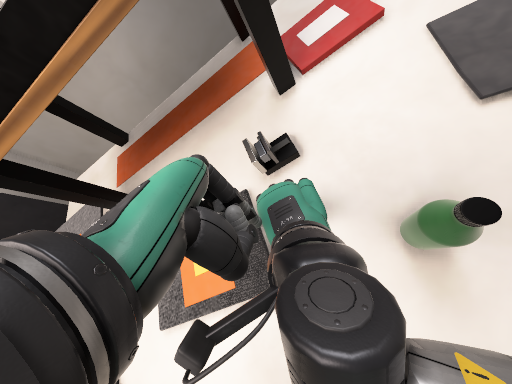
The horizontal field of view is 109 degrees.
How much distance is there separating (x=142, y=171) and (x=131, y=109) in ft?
4.133

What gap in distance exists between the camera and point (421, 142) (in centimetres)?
44.8

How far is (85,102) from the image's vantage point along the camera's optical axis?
1.631 meters

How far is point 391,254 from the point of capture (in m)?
0.409

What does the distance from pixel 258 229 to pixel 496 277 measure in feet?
1.598

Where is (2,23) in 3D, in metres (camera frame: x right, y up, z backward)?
(-0.488, 0.324, -0.350)

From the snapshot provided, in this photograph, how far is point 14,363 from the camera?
34 mm

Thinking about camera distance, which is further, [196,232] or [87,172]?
[87,172]

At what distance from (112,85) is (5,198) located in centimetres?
117.6

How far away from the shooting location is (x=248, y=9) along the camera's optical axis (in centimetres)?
46.0

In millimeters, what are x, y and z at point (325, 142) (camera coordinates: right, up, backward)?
(214, 152, -561)

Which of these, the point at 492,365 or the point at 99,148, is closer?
the point at 492,365

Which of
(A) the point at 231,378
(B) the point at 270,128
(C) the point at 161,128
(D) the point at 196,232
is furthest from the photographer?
(C) the point at 161,128

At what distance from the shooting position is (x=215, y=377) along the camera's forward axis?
0.497 meters

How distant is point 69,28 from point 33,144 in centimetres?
224.9

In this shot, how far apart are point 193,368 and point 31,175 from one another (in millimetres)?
950

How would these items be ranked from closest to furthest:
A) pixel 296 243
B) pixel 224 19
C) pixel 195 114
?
pixel 296 243, pixel 195 114, pixel 224 19

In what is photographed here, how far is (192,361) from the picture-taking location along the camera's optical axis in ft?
0.397

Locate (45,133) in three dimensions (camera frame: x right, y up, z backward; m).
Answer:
(-1.995, 0.554, -1.726)

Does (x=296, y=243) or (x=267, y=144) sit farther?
(x=267, y=144)

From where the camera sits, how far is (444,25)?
0.498 meters

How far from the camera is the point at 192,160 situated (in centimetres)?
12.5

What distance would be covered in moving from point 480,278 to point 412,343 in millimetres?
461
